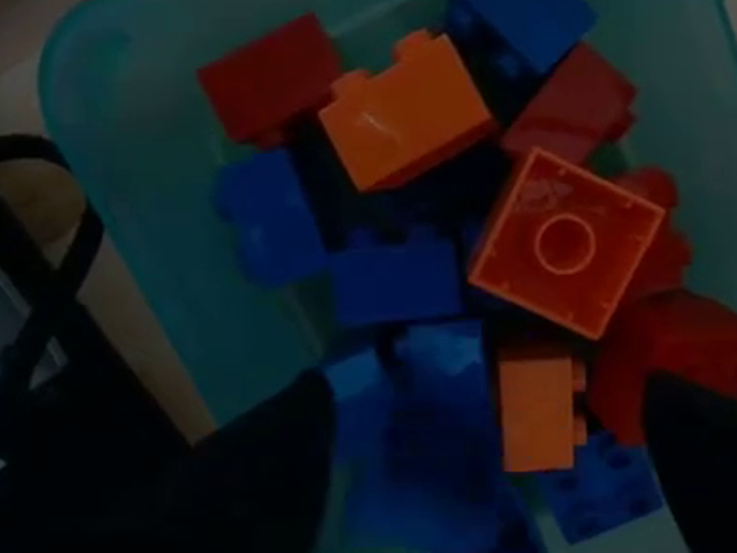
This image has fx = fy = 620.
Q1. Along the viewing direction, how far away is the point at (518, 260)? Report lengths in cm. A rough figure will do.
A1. 13 cm

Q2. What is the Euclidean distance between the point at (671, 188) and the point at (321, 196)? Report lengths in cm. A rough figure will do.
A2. 9 cm

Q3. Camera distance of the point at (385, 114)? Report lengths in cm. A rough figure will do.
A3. 13 cm

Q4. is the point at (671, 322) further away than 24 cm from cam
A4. No

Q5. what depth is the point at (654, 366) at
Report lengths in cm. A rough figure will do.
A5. 14 cm

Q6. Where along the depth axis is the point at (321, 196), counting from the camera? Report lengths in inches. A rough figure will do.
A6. 6 in

